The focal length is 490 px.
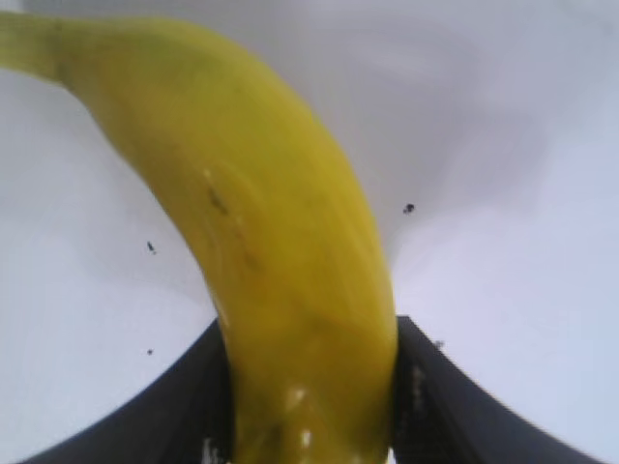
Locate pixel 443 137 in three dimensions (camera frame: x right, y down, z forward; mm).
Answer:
(35, -22, 132)

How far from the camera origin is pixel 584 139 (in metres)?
0.13

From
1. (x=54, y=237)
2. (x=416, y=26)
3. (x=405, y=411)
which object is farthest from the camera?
(x=54, y=237)

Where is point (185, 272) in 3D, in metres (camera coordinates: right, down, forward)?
(-0.039, 0.016, 0.152)

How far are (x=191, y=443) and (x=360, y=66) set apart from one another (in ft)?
0.31

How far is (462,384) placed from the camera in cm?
8.8

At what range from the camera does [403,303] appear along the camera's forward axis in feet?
0.49

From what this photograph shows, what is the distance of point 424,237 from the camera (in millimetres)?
142

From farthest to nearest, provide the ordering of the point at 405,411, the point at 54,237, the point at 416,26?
the point at 54,237, the point at 416,26, the point at 405,411

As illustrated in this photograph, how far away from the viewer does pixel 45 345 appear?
16.4cm

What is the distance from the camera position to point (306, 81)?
12.8 centimetres

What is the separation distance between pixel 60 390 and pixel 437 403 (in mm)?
140

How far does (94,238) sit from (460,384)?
0.11 m

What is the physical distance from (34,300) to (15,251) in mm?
17

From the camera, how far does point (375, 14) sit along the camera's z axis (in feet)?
0.41

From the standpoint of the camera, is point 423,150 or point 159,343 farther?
point 159,343

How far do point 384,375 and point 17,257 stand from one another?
0.12 meters

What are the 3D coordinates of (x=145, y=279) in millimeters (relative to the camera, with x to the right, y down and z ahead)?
(-52, 18, 154)

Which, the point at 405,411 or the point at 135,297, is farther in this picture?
the point at 135,297

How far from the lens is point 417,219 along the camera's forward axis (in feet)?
0.46

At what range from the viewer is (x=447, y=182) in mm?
136

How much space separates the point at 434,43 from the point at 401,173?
1.33 inches

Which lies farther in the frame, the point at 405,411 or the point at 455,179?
the point at 455,179
